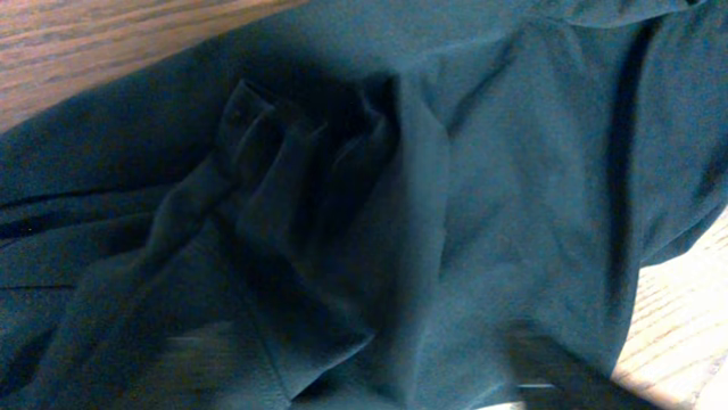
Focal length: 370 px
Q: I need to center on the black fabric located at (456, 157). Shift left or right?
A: right
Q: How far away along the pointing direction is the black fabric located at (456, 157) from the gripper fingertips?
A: roughly 3.8 in
